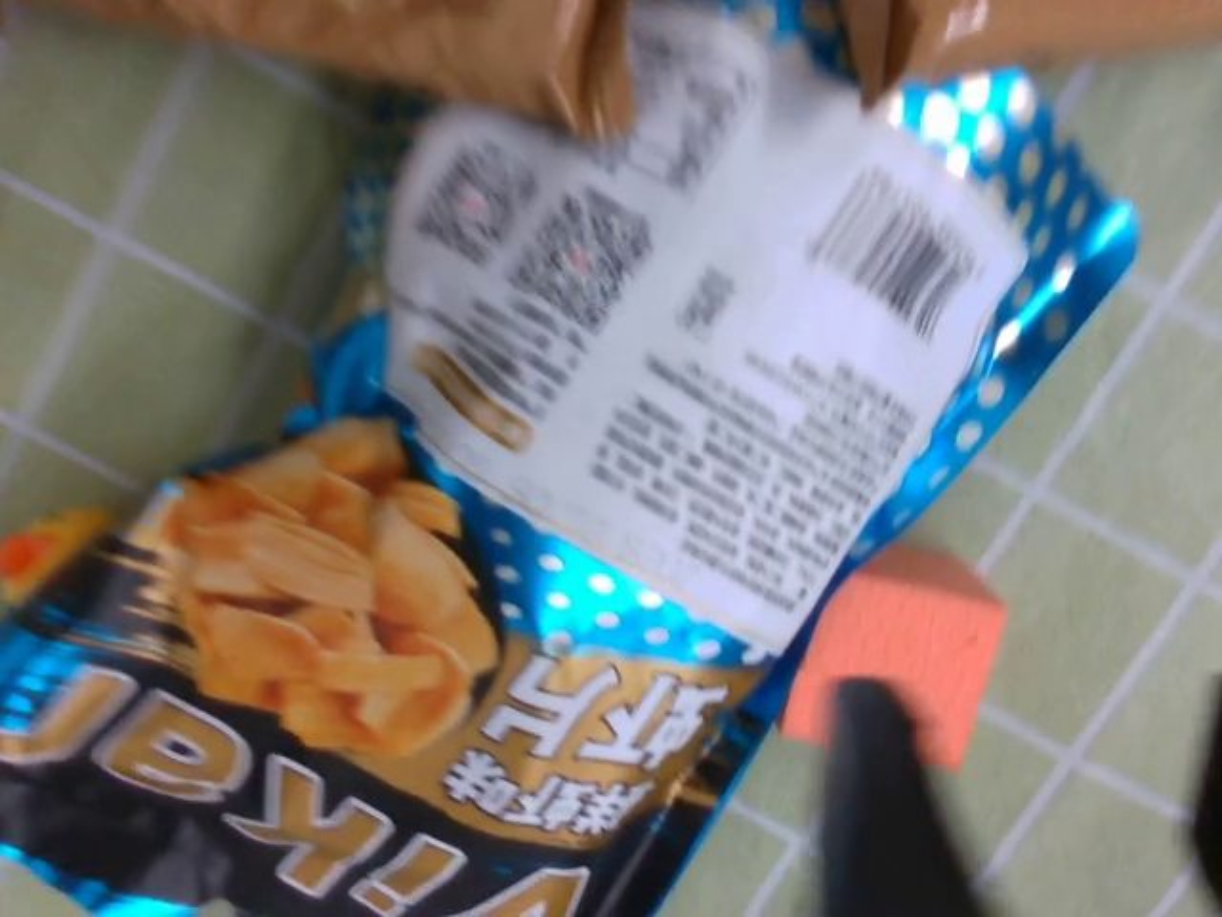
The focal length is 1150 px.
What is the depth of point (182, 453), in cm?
24.3
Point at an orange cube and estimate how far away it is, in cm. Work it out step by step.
Position in the image: (900, 642)
Edge pixels: (815, 629), (986, 682)
Span in pixels = sqrt((986 - 815)**2 + (682 - 629)**2) = 179 px
True span ~ 3.3 cm
Distance = focal length * true span / span in pixels = 1150 * 3.3 / 179 = 21.2 cm
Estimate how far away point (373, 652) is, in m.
0.20
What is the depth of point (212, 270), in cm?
23.4
